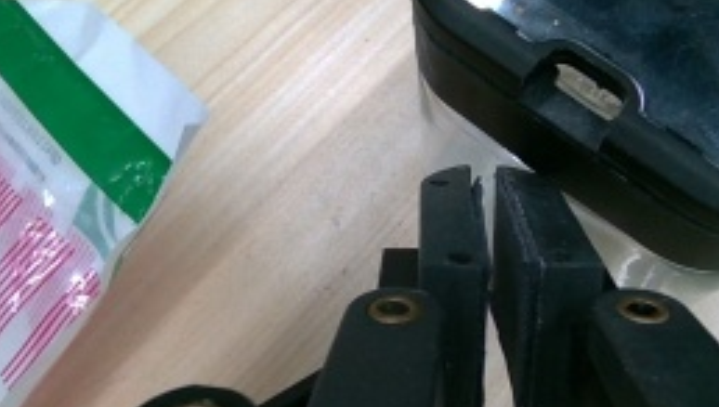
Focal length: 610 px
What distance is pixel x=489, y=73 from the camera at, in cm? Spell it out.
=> nine centimetres
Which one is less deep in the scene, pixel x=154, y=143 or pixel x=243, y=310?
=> pixel x=154, y=143
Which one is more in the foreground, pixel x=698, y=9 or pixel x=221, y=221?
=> pixel x=698, y=9
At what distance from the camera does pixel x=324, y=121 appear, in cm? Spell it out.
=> nineteen centimetres
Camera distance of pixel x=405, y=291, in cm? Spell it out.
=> eight centimetres
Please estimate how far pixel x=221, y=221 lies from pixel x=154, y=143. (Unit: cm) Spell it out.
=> seven centimetres
